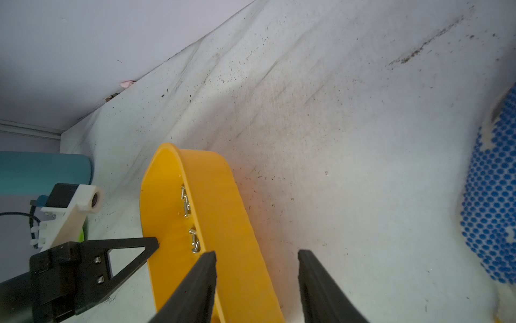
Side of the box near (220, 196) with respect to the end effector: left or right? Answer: left
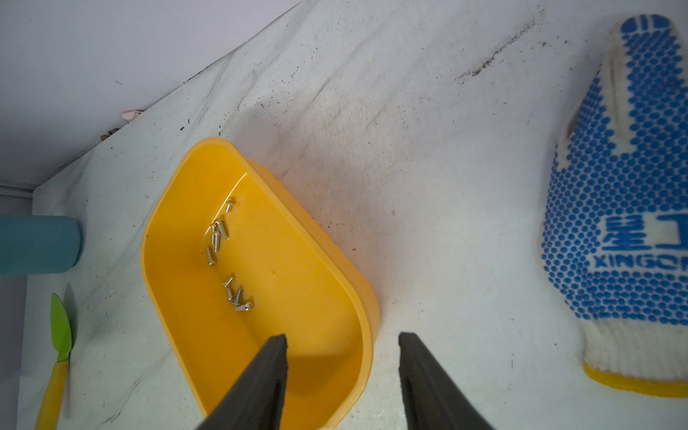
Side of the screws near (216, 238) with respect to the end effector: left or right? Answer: left
